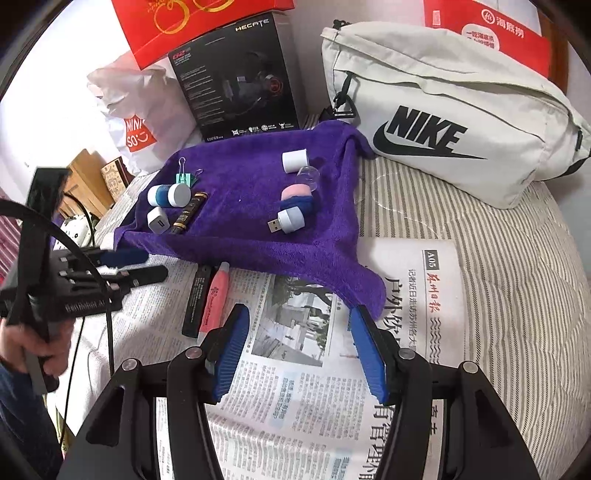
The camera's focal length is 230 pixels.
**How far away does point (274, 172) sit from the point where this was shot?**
Roughly 30 centimetres.

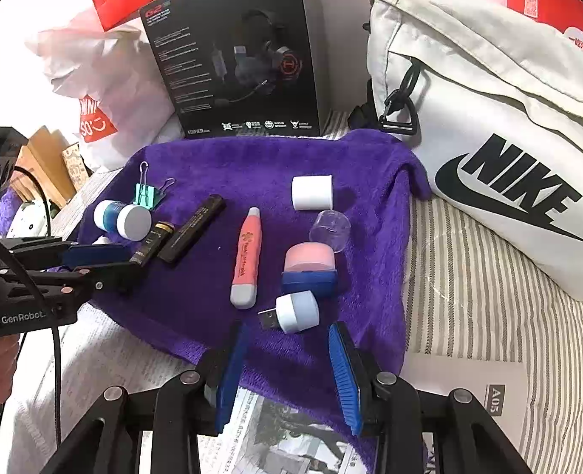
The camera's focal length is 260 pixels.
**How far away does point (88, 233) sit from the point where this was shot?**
Roughly 24 centimetres.

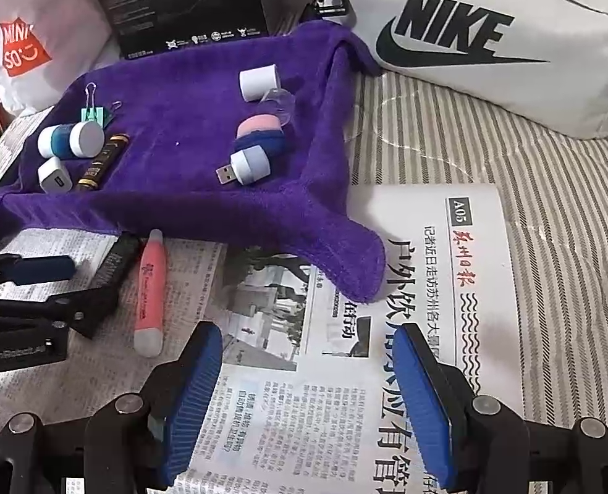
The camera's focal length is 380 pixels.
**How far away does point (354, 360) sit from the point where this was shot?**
Roughly 18 centimetres.

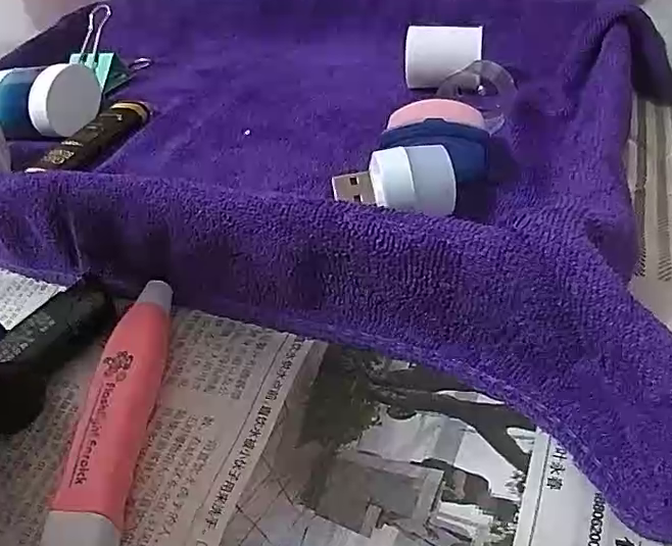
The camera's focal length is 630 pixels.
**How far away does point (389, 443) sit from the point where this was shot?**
Roughly 14 centimetres.

